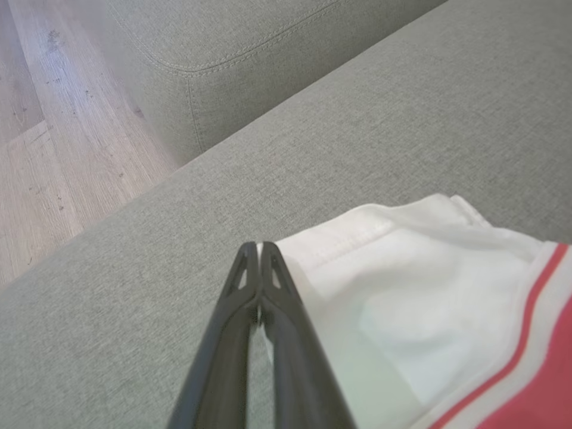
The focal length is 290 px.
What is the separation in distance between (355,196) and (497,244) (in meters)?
0.070

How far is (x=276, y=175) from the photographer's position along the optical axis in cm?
18.5

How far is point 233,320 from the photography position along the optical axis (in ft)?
0.235

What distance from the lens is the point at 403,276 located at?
13.7 centimetres

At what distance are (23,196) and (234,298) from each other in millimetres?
859

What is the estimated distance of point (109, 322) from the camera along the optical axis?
0.149m

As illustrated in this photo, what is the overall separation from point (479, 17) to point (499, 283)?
0.726 ft

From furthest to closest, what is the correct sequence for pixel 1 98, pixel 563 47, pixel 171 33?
pixel 1 98 > pixel 171 33 > pixel 563 47

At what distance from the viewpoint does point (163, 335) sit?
0.142m

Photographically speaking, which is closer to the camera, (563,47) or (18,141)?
(563,47)

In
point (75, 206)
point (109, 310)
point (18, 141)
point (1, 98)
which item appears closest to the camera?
point (109, 310)

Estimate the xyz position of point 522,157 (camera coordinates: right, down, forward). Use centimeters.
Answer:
(12.8, -3.1, 16.7)

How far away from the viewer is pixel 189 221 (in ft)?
0.582

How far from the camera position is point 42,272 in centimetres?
18.1

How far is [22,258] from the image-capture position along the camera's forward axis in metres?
0.579

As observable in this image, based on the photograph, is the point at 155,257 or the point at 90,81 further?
the point at 90,81

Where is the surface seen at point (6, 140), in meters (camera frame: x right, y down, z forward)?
(-0.790, -0.214, 0.736)

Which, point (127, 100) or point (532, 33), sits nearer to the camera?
point (532, 33)

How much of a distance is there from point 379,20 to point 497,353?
1.202 ft

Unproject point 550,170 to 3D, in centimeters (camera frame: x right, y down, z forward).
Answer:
(13.9, -2.3, 16.1)

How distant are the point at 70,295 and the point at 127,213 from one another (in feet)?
0.208

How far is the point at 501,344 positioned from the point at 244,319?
109 mm

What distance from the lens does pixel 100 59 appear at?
2.774ft
